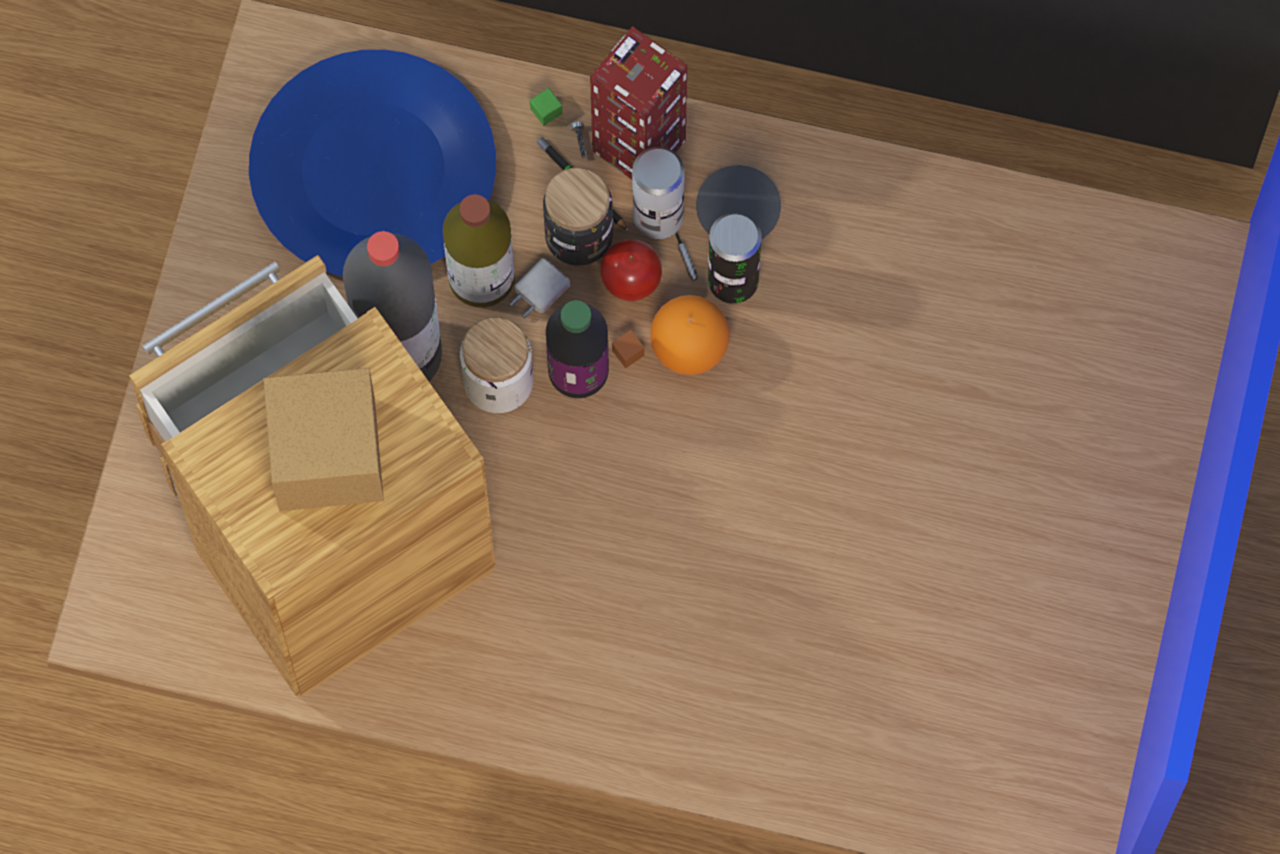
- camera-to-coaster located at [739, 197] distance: 4.72 m
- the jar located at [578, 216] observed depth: 4.60 m
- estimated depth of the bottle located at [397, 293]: 4.42 m
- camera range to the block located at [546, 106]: 4.73 m
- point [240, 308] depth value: 4.32 m
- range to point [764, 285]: 4.69 m
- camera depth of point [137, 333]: 5.36 m
